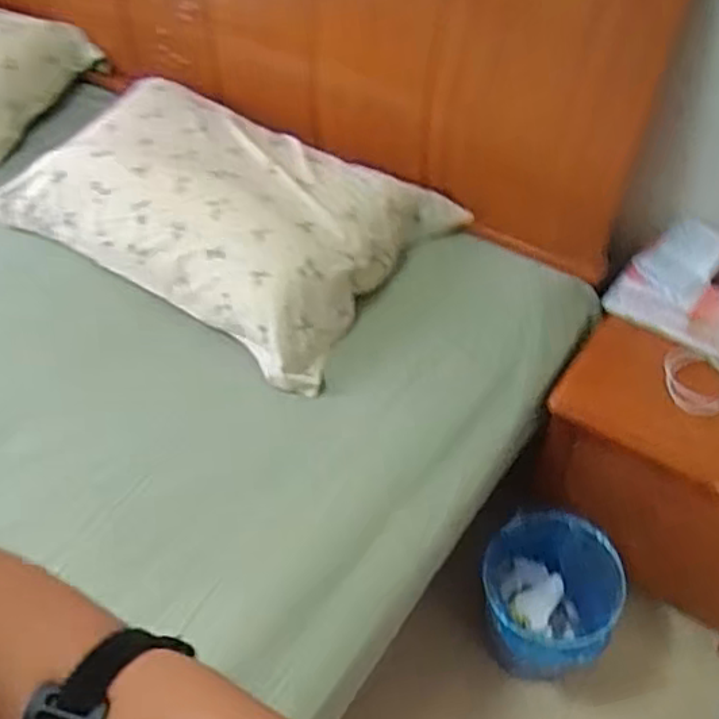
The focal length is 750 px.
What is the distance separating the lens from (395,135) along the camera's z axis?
1.79 metres

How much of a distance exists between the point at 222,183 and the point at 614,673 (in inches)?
44.74

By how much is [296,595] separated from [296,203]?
634 millimetres

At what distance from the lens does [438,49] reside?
5.171ft

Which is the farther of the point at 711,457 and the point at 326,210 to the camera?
the point at 326,210

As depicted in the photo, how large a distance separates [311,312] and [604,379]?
0.49 metres

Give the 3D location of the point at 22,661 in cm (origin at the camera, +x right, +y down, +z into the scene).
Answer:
(-14.6, 13.2, 32.9)

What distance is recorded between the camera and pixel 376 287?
1.30m

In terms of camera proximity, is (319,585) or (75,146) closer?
(319,585)

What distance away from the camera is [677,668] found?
4.303 feet

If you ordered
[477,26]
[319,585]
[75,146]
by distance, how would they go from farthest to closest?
[477,26], [75,146], [319,585]

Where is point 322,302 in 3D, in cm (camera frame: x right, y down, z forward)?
(-5.9, -9.2, 124.3)

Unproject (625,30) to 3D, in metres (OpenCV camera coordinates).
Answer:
(0.454, -0.559, 1.299)

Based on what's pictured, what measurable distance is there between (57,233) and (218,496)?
0.61 meters

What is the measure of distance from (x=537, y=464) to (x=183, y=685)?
116.0cm

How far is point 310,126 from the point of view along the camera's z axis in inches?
68.10

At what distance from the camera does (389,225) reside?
1293 millimetres

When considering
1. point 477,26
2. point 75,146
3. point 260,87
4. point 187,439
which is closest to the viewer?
point 187,439

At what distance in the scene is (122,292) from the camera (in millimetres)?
1356

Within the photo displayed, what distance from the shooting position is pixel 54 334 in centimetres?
132.2

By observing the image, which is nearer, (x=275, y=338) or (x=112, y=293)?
(x=275, y=338)

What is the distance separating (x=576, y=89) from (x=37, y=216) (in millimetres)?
1075

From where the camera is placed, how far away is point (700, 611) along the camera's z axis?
1.37 metres
